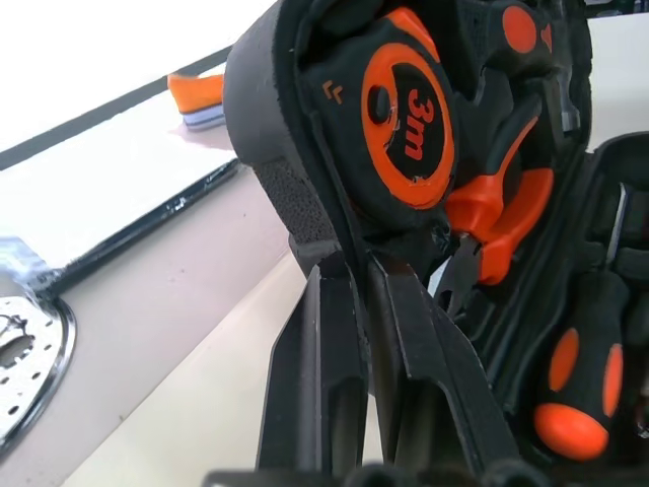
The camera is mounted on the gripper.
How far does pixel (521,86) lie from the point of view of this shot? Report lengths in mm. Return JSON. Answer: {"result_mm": 164}
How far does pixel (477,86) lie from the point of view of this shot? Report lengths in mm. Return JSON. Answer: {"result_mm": 140}
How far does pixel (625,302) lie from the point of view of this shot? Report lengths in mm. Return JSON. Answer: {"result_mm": 159}
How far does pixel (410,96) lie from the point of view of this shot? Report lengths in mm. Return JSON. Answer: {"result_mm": 110}
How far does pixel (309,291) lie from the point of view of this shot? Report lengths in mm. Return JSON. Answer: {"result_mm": 79}
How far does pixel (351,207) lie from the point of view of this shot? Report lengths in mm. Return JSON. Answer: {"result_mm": 94}
